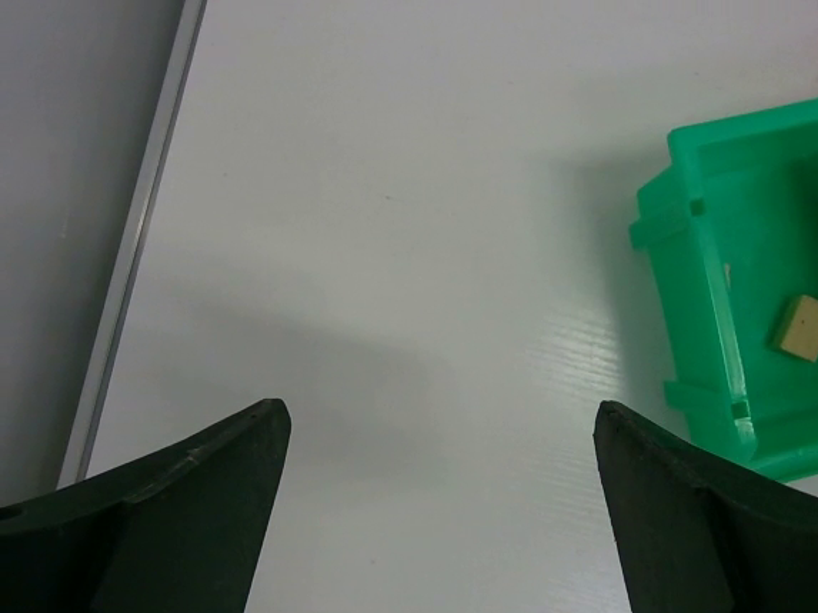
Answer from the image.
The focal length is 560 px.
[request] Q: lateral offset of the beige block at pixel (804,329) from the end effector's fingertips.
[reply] Right: 18.8 cm
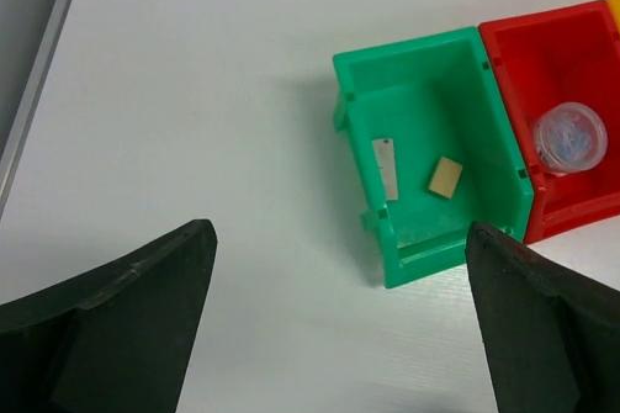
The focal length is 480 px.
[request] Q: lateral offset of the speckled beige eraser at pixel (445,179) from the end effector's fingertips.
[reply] Right: 8.1 cm
